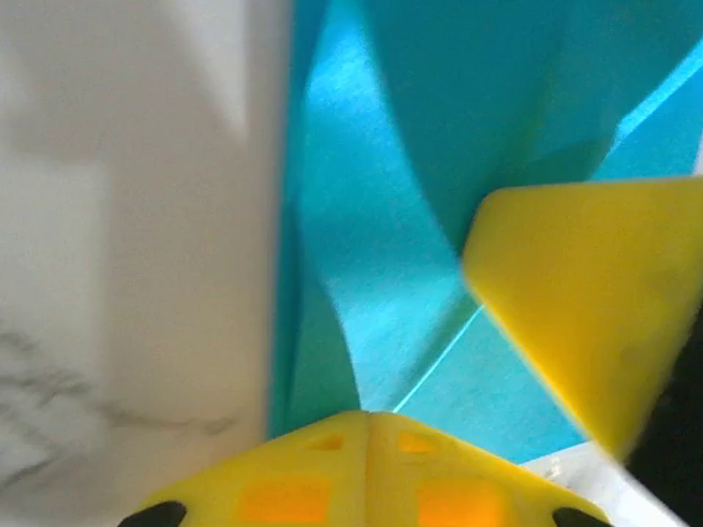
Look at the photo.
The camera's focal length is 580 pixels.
The up/down move of the end effector in its own frame that lines it up with the paper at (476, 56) is 5.8 centimetres up.
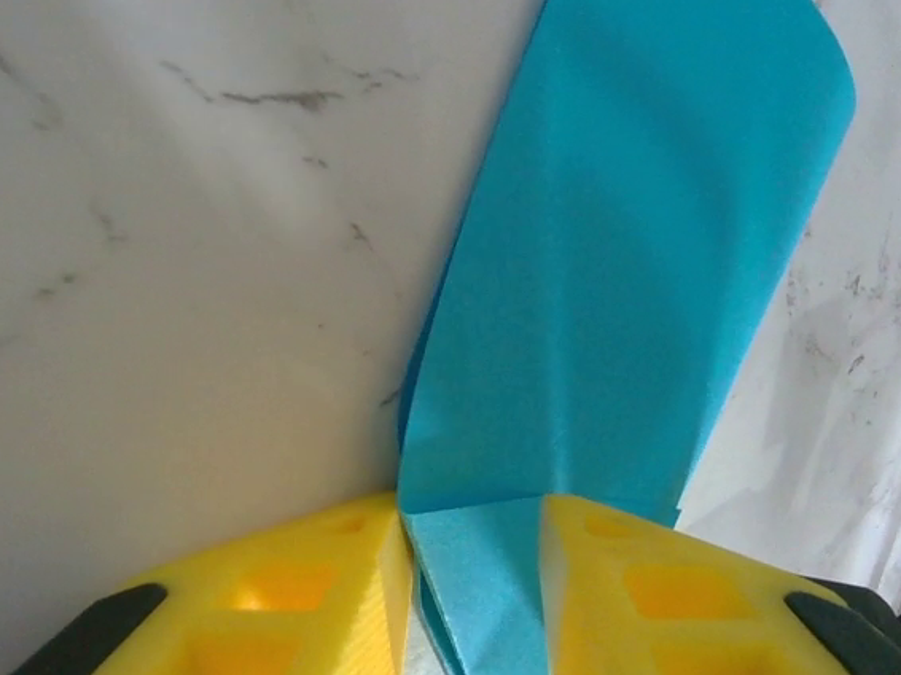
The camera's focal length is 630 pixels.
The up/down move of the end effector in its own frame that lines it up with the blue sheet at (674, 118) is 5.2 centimetres up.
